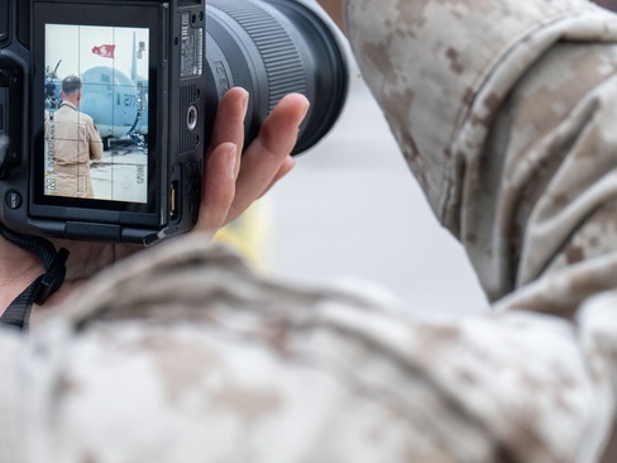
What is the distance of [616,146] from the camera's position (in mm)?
886

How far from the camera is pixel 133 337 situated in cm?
66

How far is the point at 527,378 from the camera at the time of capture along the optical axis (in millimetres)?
678

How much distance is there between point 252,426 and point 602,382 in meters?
0.19

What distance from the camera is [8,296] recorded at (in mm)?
1380

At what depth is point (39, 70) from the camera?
1.22m

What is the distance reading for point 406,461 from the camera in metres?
0.64

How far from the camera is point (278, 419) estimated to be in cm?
63

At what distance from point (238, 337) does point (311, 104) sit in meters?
0.89

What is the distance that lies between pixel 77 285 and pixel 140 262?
71 centimetres

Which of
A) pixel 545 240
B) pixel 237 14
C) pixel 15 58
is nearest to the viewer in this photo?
pixel 545 240

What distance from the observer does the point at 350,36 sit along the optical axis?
1.02 meters

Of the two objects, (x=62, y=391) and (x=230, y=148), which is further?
(x=230, y=148)

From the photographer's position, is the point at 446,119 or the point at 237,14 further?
the point at 237,14

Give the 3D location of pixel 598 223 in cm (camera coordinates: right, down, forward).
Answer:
(17, -1, 86)

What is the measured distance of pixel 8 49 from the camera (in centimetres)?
123

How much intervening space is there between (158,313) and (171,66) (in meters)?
0.55

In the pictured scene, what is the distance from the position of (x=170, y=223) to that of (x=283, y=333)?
60 centimetres

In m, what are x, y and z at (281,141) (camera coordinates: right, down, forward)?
(-0.03, -0.09, 1.37)

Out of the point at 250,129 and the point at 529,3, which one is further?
the point at 250,129

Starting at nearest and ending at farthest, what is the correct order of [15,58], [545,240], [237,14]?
[545,240]
[15,58]
[237,14]

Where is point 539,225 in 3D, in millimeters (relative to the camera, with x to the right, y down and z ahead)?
(143, -4, 890)

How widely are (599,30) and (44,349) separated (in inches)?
18.2
